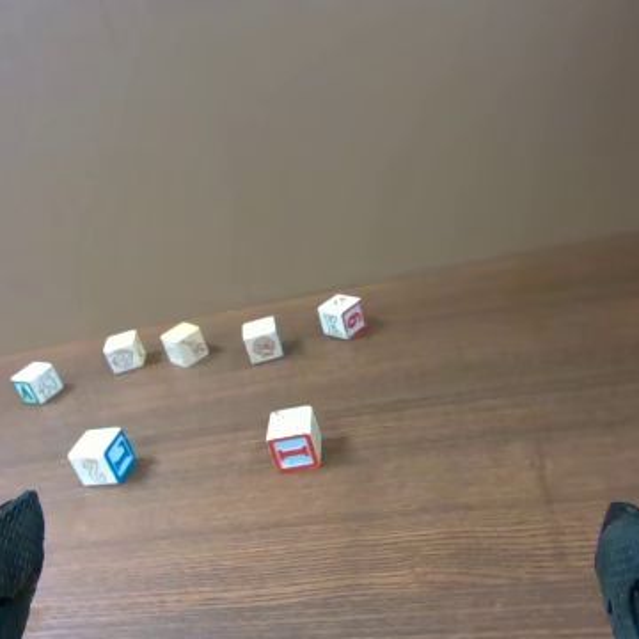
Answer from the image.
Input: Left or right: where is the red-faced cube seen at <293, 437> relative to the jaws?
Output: Left
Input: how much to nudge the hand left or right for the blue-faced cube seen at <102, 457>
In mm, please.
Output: Left by 157 millimetres
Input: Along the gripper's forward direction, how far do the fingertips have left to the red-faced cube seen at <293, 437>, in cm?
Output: 23.9 centimetres
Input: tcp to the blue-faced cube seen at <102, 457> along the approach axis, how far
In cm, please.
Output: 25.6 centimetres
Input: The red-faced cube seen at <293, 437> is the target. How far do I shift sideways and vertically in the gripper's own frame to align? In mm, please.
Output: Left by 20 millimetres and down by 157 millimetres
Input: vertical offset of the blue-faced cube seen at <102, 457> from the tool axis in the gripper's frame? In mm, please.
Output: Down by 188 millimetres
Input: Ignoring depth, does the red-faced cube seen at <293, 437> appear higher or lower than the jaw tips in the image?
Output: Higher
